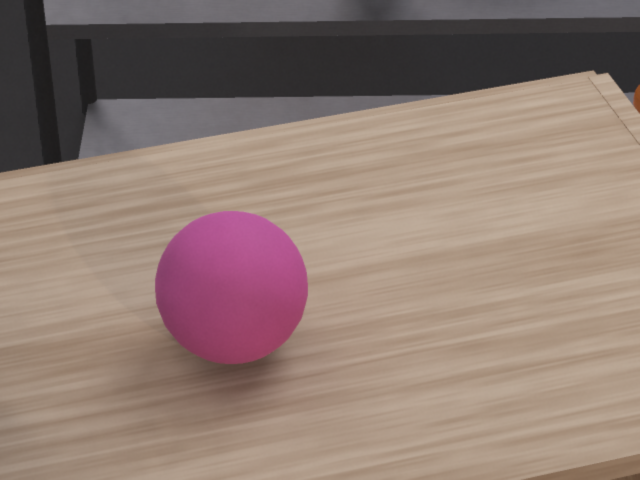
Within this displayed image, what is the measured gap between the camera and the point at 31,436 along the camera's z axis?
1.611 ft

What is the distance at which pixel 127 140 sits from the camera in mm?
2317

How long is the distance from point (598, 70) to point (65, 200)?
1.943 metres

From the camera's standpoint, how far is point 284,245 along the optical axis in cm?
49.7

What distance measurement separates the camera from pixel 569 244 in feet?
1.811

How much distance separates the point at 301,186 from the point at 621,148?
99 millimetres

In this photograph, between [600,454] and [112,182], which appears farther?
[112,182]

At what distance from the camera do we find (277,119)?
2.348 m

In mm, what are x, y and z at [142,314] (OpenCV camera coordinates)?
(-48, 20, 530)

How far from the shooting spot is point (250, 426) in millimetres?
493

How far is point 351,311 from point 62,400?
3.26 inches

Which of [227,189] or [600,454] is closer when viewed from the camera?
[600,454]

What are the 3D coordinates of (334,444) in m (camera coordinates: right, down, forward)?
(0.004, 0.051, 0.487)

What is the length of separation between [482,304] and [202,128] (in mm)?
1820

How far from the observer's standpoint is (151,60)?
2.495 metres

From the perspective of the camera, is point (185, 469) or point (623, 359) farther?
point (623, 359)

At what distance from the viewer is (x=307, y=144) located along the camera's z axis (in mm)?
595

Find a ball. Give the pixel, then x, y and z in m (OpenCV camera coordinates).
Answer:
(231, 287), at (-0.022, 0.012, 0.487)
